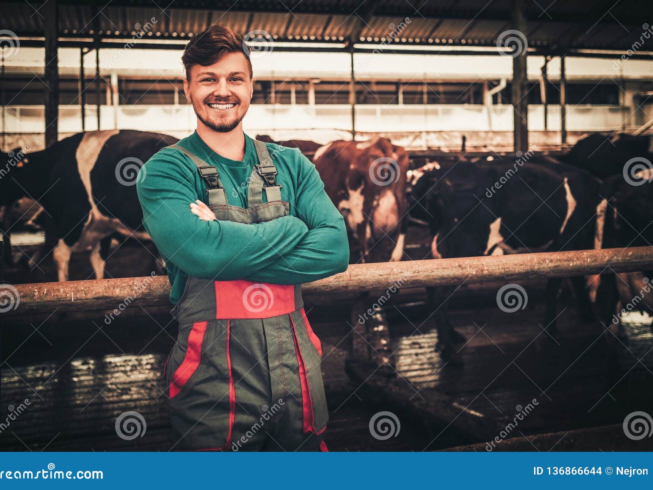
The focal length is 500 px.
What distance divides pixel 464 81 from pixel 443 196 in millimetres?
15400

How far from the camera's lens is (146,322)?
522 centimetres

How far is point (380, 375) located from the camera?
351 centimetres

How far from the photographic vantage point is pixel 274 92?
16874 millimetres

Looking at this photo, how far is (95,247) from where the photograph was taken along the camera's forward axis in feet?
15.4

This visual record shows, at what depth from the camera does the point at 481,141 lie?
14795 millimetres

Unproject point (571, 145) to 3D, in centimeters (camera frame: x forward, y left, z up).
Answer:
(1122, -543, 220)

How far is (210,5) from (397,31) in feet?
11.6

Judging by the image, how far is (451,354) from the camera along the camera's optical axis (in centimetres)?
402

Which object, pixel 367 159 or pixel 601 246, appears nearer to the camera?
pixel 601 246

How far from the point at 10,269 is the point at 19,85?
14.0 m

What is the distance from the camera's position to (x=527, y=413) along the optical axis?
3047 millimetres

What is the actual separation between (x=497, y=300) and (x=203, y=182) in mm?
5041

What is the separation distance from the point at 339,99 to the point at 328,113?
288cm

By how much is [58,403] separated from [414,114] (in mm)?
15471

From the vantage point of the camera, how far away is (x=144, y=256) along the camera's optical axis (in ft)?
21.7

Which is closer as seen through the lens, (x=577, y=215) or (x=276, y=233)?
(x=276, y=233)

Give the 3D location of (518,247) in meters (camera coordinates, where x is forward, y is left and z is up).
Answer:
(4.54, -1.73, -0.02)

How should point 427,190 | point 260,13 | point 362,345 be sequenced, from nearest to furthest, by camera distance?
point 362,345 → point 427,190 → point 260,13

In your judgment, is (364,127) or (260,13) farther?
(364,127)

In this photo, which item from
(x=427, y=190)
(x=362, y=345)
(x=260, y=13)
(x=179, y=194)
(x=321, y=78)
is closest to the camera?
(x=179, y=194)

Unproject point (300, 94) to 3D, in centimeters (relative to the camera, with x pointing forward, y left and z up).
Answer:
(1743, 90, 522)

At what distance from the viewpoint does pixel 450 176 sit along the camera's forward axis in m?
4.53
